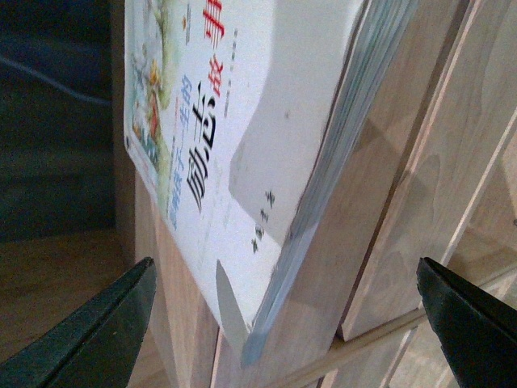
What's the planar correction from the current tool axis to the paperback at (235, 121)? Tell me briefly.
=> Correction is 1.6 centimeters to the left and 3.6 centimeters up.
